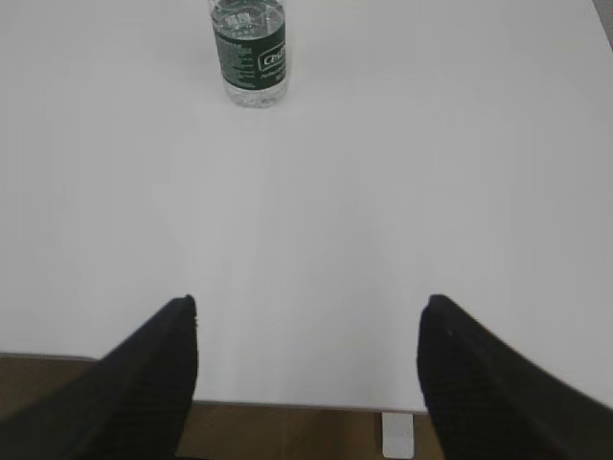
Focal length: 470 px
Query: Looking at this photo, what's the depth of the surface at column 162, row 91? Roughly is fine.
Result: It's 44 centimeters away.
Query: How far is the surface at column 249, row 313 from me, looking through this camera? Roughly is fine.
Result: It's 33 centimeters away.
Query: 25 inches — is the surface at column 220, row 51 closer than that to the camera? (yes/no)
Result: yes
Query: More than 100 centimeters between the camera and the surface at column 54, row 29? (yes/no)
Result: no
